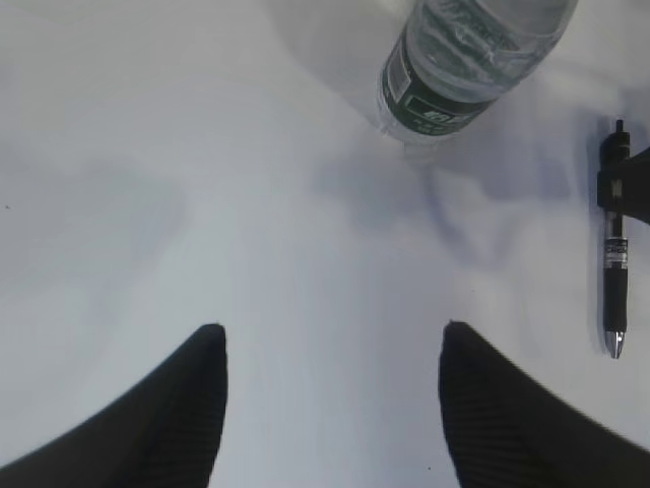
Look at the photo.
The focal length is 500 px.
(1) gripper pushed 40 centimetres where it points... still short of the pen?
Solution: no
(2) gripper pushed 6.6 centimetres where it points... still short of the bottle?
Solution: yes
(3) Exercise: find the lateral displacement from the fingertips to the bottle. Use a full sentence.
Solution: Measured sideways from the fingers, the position of the bottle is 4.9 centimetres right.
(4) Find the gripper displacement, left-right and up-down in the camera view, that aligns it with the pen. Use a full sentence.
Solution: You point straight at the pen after moving 16.8 centimetres right and 0.7 centimetres up.
